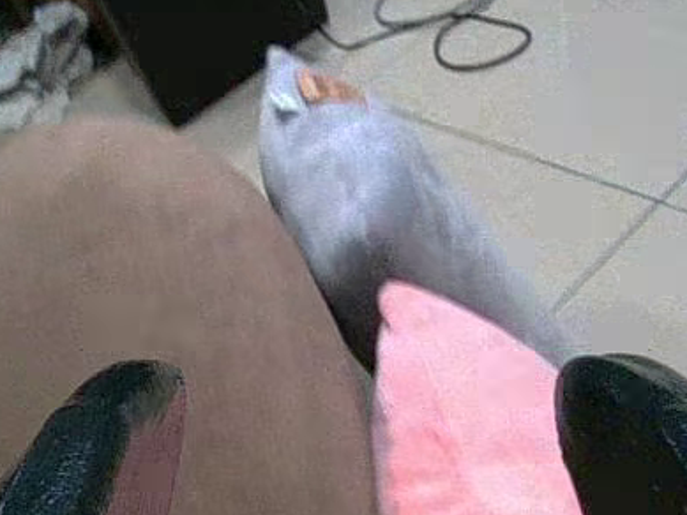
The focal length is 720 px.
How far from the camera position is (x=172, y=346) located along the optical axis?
0.357 m

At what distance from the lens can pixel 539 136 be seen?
3.269ft

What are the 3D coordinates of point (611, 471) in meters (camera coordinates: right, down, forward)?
(0.032, 0.026, 0.086)

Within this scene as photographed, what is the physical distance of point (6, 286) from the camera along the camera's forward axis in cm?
41.5

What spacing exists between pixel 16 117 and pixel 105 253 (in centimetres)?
119.9

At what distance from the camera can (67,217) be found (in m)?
0.457

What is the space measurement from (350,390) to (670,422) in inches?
11.79

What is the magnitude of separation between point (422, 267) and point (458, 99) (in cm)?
69.7

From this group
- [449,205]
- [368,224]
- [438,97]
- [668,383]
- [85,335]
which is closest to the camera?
[668,383]

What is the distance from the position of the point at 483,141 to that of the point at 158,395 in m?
0.975

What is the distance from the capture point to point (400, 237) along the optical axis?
1.462 feet

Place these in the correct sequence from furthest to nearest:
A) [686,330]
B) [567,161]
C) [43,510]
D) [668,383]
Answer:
1. [567,161]
2. [686,330]
3. [668,383]
4. [43,510]

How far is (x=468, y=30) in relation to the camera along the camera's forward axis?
4.054ft

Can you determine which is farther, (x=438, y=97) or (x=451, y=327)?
(x=438, y=97)

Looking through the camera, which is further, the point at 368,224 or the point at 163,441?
the point at 368,224

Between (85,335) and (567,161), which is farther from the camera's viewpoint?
(567,161)

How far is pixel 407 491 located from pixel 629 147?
74.2 cm

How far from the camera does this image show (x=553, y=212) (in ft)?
2.936

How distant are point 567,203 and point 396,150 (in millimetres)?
485

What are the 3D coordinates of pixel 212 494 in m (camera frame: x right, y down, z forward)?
(-0.055, 0.100, 0.296)

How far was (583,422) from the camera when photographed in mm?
95

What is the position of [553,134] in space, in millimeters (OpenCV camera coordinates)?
(276, -160, 991)

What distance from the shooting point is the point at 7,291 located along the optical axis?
41.1 centimetres
